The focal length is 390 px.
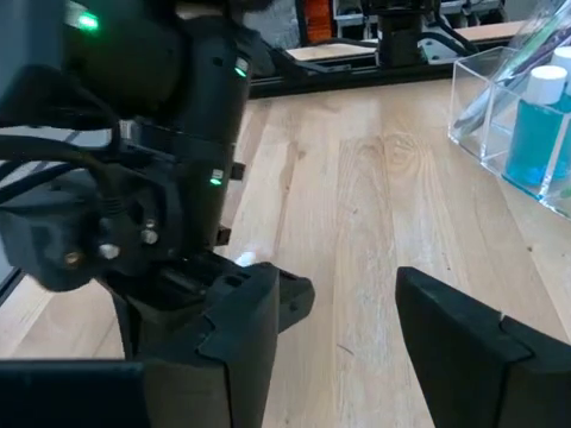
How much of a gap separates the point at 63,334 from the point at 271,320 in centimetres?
26.6

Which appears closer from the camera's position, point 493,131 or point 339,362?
point 339,362

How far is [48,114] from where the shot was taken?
0.146 metres

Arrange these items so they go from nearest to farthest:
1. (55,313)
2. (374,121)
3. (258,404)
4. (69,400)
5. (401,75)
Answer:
(69,400), (258,404), (55,313), (374,121), (401,75)

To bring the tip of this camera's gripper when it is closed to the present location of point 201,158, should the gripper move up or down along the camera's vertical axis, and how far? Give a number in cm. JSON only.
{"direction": "up", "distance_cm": 4.7}

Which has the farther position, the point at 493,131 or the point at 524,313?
the point at 493,131

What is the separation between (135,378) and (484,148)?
0.370 m

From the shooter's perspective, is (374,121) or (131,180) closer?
(131,180)

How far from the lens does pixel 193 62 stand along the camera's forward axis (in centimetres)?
18.2

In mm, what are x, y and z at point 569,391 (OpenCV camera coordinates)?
(35, 22, 45)

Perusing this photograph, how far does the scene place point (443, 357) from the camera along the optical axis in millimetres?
77

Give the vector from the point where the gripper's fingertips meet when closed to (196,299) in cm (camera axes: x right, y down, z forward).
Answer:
(-5.5, 1.9, 6.6)

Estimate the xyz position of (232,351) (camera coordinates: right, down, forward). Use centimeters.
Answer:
(-0.8, 2.2, 6.1)

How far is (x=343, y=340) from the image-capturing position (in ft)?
0.799

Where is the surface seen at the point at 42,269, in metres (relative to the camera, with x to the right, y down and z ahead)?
(-0.093, 0.021, 0.149)

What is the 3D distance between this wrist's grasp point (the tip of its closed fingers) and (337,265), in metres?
0.185

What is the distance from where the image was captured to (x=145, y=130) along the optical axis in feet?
0.620

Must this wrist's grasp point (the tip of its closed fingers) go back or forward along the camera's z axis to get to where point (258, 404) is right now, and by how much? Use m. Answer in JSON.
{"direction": "back", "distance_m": 0.029}

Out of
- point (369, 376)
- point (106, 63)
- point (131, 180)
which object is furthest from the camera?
point (369, 376)

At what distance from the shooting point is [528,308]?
0.235 m

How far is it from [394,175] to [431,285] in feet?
0.938

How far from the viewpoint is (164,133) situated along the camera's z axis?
7.42 inches

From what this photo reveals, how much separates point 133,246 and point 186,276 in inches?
1.10

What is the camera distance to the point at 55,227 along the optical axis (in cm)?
14.6

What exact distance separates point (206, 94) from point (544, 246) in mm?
253

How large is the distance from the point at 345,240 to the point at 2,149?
232 mm

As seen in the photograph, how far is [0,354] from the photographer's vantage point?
287mm
